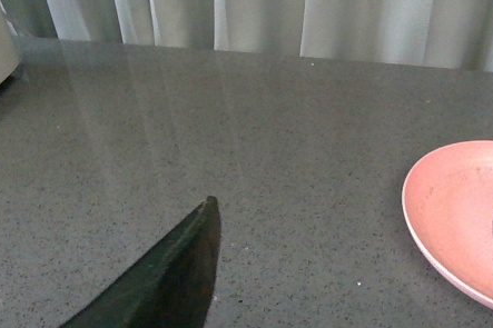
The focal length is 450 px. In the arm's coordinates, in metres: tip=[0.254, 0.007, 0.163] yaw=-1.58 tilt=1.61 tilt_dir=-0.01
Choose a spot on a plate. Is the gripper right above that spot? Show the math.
Plate: pixel (455, 187)
Where the gripper would land: below the picture
Offset right in the picture ≈ 0.148 m
Offset up in the picture ≈ 0.302 m
Picture right, in the arm's axes = (cos(yaw), sin(yaw)) = (cos(-1.58), sin(-1.58)) = (-0.009, -1.000)
Picture up, in the arm's axes = (-sin(yaw), cos(yaw)) = (1.000, -0.009)
Move = offset right × picture right + offset up × picture up = 0.148 × (-0.009, -1.000) + 0.302 × (1.000, -0.009) = (0.301, -0.151) m
Target = tip + move = (0.254, 0.007) + (0.301, -0.151) = (0.555, -0.144) m
Distance to move = √(0.301² + (-0.151)²) = 0.337 m
Lined up (within 0.02 m)? 0.337 ≥ 0.02, so no
